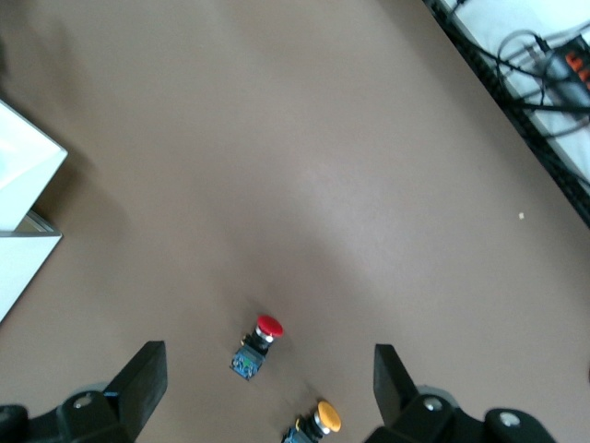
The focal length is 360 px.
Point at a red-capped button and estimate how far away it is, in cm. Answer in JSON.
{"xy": [269, 325], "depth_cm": 46.7}
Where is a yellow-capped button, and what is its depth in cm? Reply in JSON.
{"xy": [328, 415], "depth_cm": 45.4}
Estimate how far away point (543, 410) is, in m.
0.452
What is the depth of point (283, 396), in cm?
48.5
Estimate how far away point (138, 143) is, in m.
0.510
